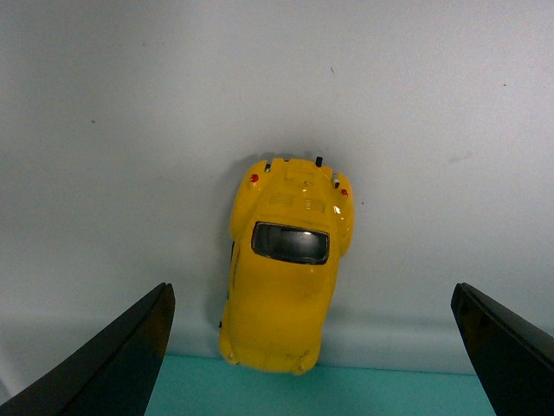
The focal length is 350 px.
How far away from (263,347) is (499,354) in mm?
79

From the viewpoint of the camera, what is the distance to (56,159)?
15.2 cm

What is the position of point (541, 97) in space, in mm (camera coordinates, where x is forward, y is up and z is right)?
(129, 43, 99)

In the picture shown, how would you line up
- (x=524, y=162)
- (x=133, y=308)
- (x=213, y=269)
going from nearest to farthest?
(x=133, y=308) → (x=524, y=162) → (x=213, y=269)

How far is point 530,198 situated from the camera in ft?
0.479

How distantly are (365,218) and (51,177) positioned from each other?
0.469 feet

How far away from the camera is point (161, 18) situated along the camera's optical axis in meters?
0.123

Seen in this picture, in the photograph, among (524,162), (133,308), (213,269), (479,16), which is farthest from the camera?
(213,269)

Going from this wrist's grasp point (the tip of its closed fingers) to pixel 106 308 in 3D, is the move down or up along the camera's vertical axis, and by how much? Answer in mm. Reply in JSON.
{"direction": "down", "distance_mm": 31}

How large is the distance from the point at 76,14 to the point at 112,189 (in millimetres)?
69

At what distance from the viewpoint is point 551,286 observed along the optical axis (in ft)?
0.538

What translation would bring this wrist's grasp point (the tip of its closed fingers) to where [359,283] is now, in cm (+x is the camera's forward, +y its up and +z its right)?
(6.6, -1.3, 3.1)

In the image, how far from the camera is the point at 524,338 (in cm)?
7.5

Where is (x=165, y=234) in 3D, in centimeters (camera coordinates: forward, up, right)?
(16.5, -1.0, -5.3)

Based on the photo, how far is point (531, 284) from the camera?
164 millimetres

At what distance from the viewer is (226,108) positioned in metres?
0.137

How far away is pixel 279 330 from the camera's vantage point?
12.7cm

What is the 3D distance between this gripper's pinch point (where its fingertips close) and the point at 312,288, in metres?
0.019

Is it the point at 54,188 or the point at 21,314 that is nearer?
the point at 54,188

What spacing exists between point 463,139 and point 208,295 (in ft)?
0.451

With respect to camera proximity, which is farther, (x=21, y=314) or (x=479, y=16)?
(x=21, y=314)

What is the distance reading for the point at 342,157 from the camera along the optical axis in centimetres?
14.2

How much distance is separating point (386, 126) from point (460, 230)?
0.198ft

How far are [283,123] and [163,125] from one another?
49 millimetres

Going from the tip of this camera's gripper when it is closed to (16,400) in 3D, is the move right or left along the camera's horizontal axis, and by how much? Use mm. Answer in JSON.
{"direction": "left", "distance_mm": 54}

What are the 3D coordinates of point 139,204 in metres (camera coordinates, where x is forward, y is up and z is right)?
(0.159, 0.004, -0.063)

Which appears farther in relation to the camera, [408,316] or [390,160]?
[408,316]
